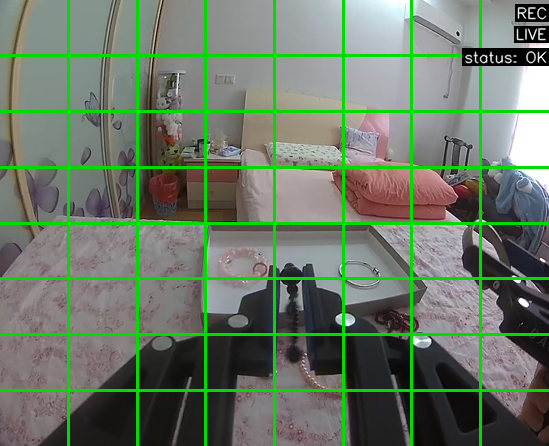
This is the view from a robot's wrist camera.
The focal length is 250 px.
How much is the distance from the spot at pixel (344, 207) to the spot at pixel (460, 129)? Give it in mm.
2407
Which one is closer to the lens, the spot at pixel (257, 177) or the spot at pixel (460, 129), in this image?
spot at pixel (257, 177)
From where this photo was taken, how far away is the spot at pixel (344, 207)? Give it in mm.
1388
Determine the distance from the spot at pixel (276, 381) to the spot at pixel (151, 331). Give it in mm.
161
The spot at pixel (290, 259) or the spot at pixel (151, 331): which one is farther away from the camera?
spot at pixel (290, 259)
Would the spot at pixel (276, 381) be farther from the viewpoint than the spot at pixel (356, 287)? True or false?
False
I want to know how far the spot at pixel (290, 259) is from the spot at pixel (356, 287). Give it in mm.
122
